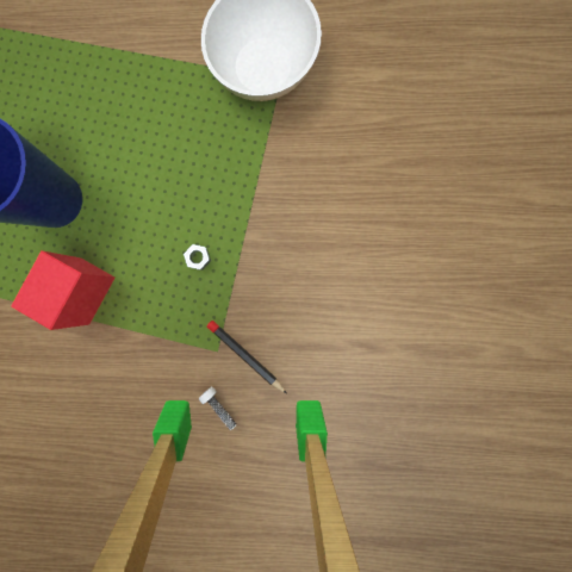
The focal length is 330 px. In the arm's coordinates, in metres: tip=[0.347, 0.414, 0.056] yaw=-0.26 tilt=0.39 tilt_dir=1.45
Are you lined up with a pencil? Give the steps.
Pencil: at (244, 355)
Where the gripper would land: (266, 351)
Gap right in the picture ≈ -0.017 m
Gap up in the picture ≈ -0.002 m
Picture right, in the arm's axes = (cos(yaw), sin(yaw)) = (cos(-0.26), sin(-0.26)) = (0.966, -0.257)
Picture up, in the arm's axes = (-sin(yaw), cos(yaw)) = (0.257, 0.966)
Move = gap right * picture right + gap up * picture up = -0.017 * (0.966, -0.257) + (-0.002) * (0.257, 0.966) = (-0.017, 0.002) m
New position = tip + move = (0.347, 0.414) + (-0.017, 0.002) = (0.330, 0.416) m
Distance to move = sqrt((-0.017)^2 + 0.002^2) = 0.017 m
Lined up (within 0.02 m)? 0.017 < 0.02, so yes
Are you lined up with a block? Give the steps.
Block: at (62, 291)
Where the gripper would land: (266, 351)
Gap right in the picture ≈ -0.149 m
Gap up in the picture ≈ 0.052 m
Picture right, in the arm's axes = (cos(yaw), sin(yaw)) = (cos(-0.26), sin(-0.26)) = (0.966, -0.257)
Picture up, in the arm's axes = (-sin(yaw), cos(yaw)) = (0.257, 0.966)
Move = gap right * picture right + gap up * picture up = -0.149 * (0.966, -0.257) + 0.052 * (0.257, 0.966) = (-0.131, 0.089) m
New position = tip + move = (0.347, 0.414) + (-0.131, 0.089) = (0.216, 0.503) m
Distance to move = sqrt((-0.131)^2 + 0.089^2) = 0.158 m
Lined up (within 0.02 m)? 0.158 >= 0.02, so no
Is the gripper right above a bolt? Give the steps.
Bolt: at (217, 408)
Where the gripper would land: (266, 351)
Gap right in the picture ≈ -0.041 m
Gap up in the picture ≈ -0.046 m
Picture right, in the arm's axes = (cos(yaw), sin(yaw)) = (cos(-0.26), sin(-0.26)) = (0.966, -0.257)
Picture up, in the arm's axes = (-sin(yaw), cos(yaw)) = (0.257, 0.966)
Move = gap right * picture right + gap up * picture up = -0.041 * (0.966, -0.257) + (-0.046) * (0.257, 0.966) = (-0.051, -0.034) m
New position = tip + move = (0.347, 0.414) + (-0.051, -0.034) = (0.296, 0.380) m
Distance to move = sqrt((-0.051)^2 + (-0.034)^2) = 0.061 m
Lined up (within 0.02 m)? 0.061 >= 0.02, so no
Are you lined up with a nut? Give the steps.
Nut: at (192, 253)
Where the gripper would land: (266, 351)
Gap right in the picture ≈ -0.063 m
Gap up in the picture ≈ 0.087 m
Picture right, in the arm's axes = (cos(yaw), sin(yaw)) = (cos(-0.26), sin(-0.26)) = (0.966, -0.257)
Picture up, in the arm's axes = (-sin(yaw), cos(yaw)) = (0.257, 0.966)
Move = gap right * picture right + gap up * picture up = -0.063 * (0.966, -0.257) + 0.087 * (0.257, 0.966) = (-0.038, 0.100) m
New position = tip + move = (0.347, 0.414) + (-0.038, 0.100) = (0.309, 0.514) m
Distance to move = sqrt((-0.038)^2 + 0.100^2) = 0.107 m
Lined up (within 0.02 m)? 0.107 >= 0.02, so no
